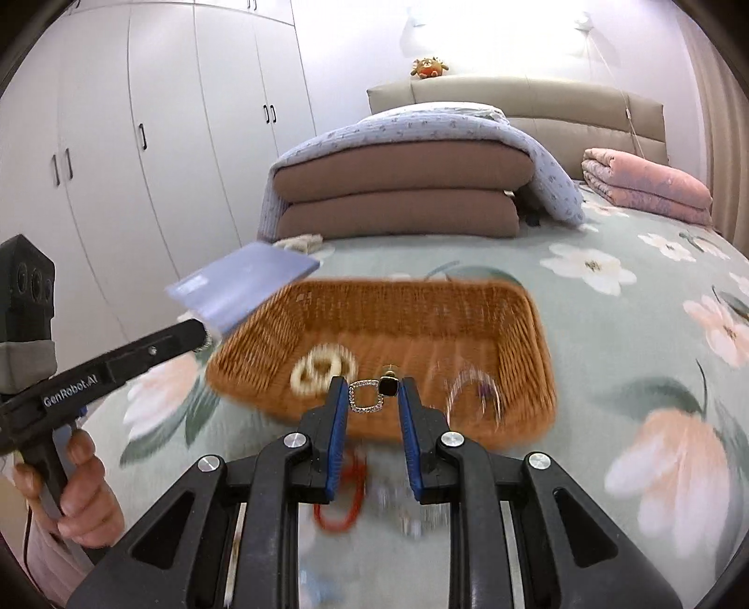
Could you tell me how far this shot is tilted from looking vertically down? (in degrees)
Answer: 59
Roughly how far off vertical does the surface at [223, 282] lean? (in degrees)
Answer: 72
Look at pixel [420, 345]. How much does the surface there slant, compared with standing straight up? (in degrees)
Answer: 89
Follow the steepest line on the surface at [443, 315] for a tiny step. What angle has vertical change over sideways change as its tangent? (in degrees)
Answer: 67
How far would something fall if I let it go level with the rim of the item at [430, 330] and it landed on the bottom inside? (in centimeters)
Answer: 5
